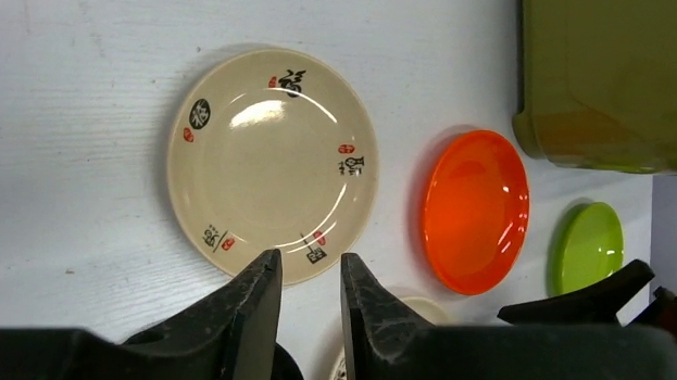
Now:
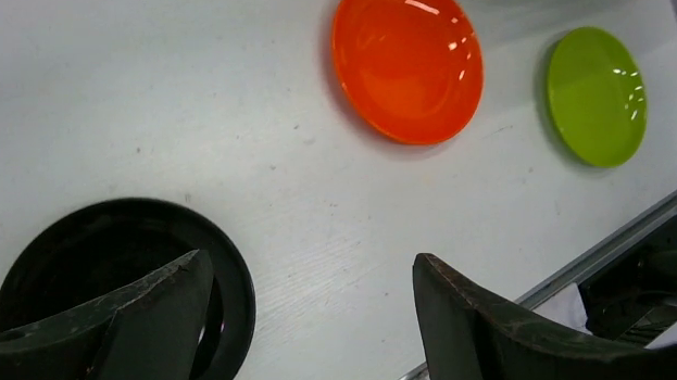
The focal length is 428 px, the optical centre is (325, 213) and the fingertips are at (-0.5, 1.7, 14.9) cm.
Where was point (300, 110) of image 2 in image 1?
[380, 244]
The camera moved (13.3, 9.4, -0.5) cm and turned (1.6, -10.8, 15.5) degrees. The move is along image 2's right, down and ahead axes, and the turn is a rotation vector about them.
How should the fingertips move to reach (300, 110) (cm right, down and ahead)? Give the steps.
Same point in image 1: (380, 244)
Lens distortion: small
Corrected for the turn = (380, 244) rotated by (-1.6, 10.8, -15.5) degrees = (473, 230)
Shift in x = 473 − 300 = 173 px
Pixels from centre = 473 − 325 = 148 px
Depth = (focal length × move right − pixels from centre × move ahead) / shift = (428 × 13.3 − 148 × (-0.5)) / 173 = (5692.4 − (-74)) / 173 = 5766.4 / 173 = 33.3 cm
Right of the camera = (x − centre x) × depth / focal length = (300 − 325) × 33.3 / 428 = -1.9 cm
Down from the camera = (y − centre y) × depth / focal length = (110 − 213) × 33.3 / 428 = -8.0 cm
From the fingertips = (right, down, depth) − fingertips = (-1.9, -8.0, 33.3) − (-0.5, 1.7, 14.9) = (-1.4, -9.7, 18.4) cm
If I closed now, would that point be between the fingertips? no
